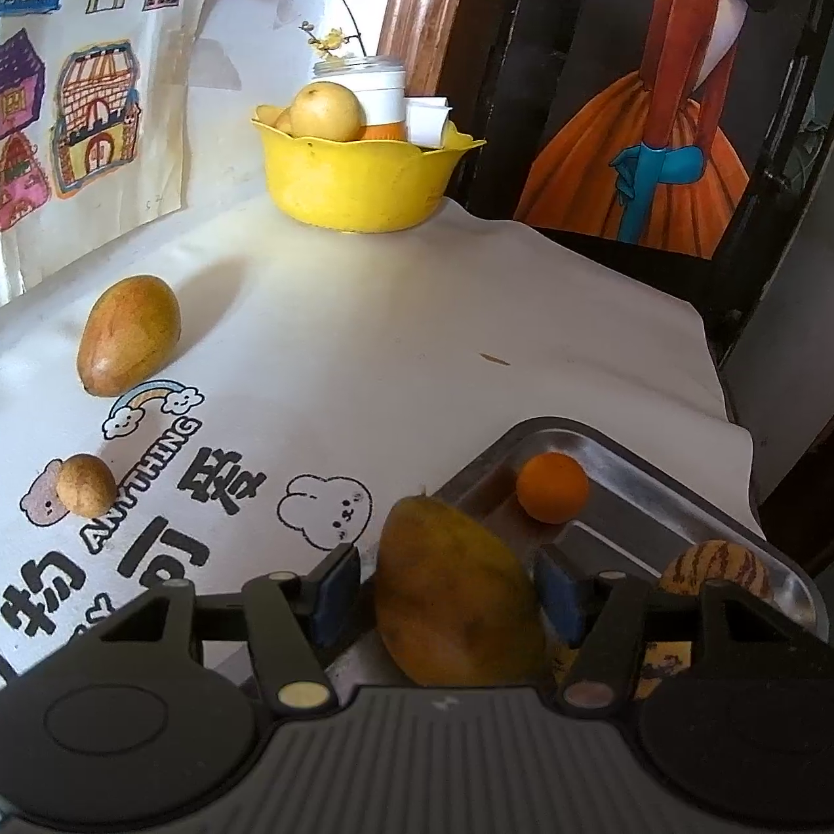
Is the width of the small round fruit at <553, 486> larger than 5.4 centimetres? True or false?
False
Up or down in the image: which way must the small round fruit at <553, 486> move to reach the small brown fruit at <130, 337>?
Up
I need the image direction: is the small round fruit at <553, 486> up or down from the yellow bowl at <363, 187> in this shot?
Down
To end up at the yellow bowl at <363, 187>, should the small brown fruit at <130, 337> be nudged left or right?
Right
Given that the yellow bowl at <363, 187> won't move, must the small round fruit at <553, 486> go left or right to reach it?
Left
